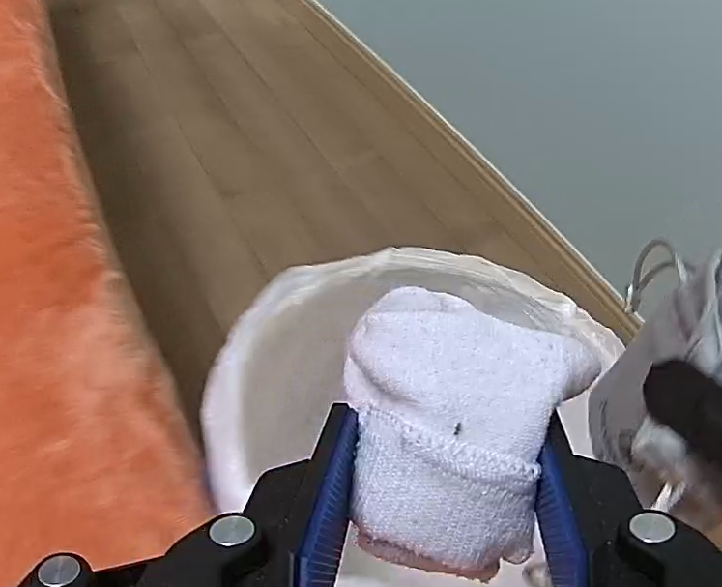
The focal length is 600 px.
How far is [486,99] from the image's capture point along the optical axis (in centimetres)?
112.3

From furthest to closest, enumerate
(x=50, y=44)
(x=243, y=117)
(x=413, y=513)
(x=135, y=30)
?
(x=135, y=30) → (x=243, y=117) → (x=50, y=44) → (x=413, y=513)

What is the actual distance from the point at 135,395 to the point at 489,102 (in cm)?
98.1

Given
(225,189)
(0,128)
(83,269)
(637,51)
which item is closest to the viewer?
(83,269)

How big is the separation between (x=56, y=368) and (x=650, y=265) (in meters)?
0.917

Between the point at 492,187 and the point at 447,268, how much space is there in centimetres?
84.6

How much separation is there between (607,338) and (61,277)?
36.2cm

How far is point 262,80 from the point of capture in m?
1.369

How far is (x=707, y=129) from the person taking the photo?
753 mm

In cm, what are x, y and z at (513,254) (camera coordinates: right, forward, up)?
(29.7, 113.6, 7.5)

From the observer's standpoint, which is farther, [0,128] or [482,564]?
[0,128]

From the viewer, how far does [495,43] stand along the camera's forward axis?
1047mm

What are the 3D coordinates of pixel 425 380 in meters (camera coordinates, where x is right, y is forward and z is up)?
(0.012, 0.113, -0.017)

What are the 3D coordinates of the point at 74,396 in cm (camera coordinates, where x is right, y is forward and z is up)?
(-16.7, 31.4, -6.0)

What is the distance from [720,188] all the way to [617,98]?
9.00 inches

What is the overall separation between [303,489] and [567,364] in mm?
56

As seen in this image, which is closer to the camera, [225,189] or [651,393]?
[651,393]

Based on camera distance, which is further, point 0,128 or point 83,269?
point 0,128

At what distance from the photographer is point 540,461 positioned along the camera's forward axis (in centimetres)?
10.0

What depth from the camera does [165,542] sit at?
27.5 cm

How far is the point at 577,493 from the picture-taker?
3.32 inches

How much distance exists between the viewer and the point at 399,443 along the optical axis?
0.104m

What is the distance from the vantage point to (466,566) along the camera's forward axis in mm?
99
